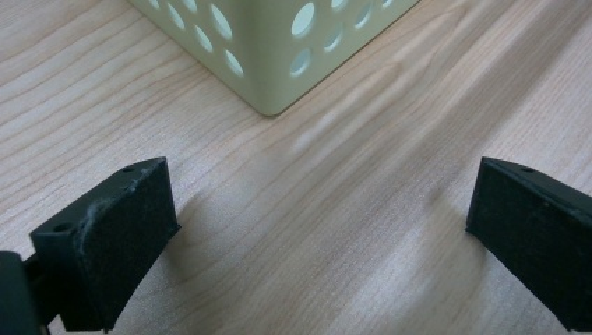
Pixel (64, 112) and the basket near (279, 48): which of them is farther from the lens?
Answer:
pixel (64, 112)
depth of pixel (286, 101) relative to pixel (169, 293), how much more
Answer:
0.022m
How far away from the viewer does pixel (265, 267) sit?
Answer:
0.100m
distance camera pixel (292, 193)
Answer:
0.110m
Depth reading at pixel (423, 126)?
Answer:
0.121m
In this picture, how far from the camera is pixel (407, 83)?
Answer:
0.129m
